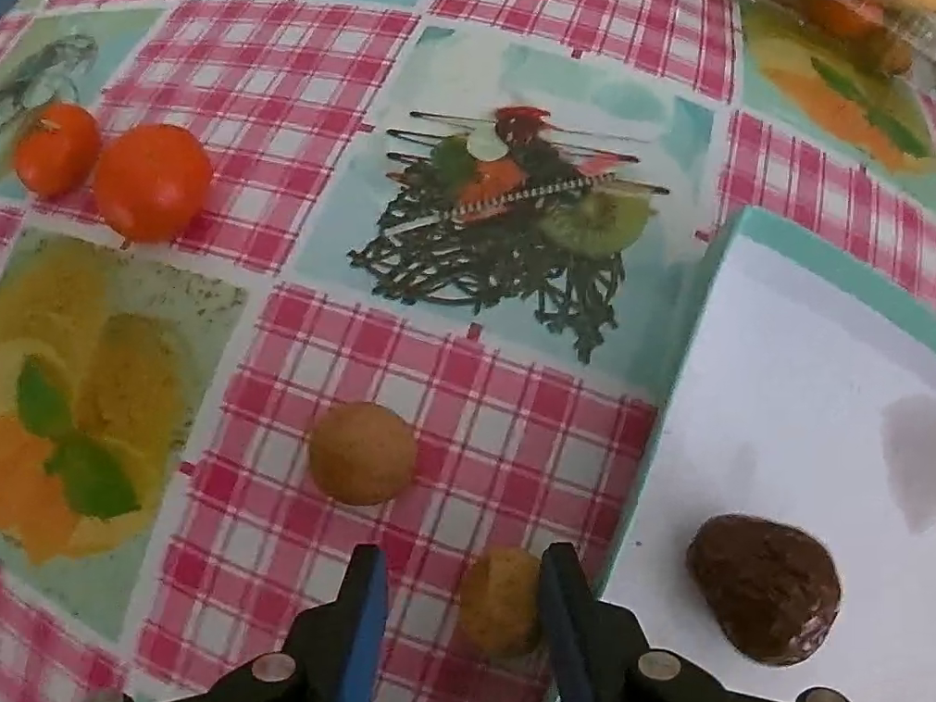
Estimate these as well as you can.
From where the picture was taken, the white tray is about 15.6 cm away.
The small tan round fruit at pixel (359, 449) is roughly 2.6 cm across.
